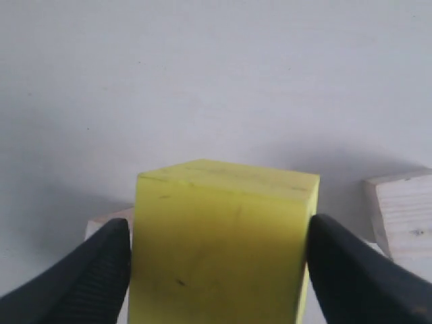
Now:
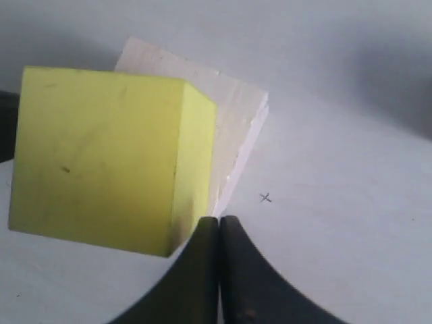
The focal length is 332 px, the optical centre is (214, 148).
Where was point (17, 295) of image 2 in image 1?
out of view
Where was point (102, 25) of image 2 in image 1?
[80, 176]
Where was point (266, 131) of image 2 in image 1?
hidden
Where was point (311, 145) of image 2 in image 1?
hidden
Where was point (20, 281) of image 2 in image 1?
out of view
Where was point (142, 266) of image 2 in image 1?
out of view
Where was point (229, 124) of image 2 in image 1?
hidden
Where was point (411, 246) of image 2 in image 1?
out of view
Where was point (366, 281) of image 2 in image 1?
out of view
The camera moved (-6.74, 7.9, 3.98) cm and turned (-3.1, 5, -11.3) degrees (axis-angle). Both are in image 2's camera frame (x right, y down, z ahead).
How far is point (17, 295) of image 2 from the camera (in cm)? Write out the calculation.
Match in image 1: out of view, so can't triangulate
Depth by eye ≈ 27.5 cm
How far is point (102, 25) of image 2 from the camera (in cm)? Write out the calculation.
Match in image 1: (80, 176)
Lens distortion: small
Corrected for the turn = (80, 176) rotated by (3.1, -5, 11.3) degrees = (44, 128)
Parallax in y = 128 - 25 = 103 px
Pixels from centre = 128 - 148 = -20 px
Depth = (focal length × move down - pixels from centre × move ahead) / parallax = (332 × 7.9 - (-20) × 3.98) / 103 = (2622.8 - (-79.6)) / 103 = 2702.4 / 103 = 26.2 cm
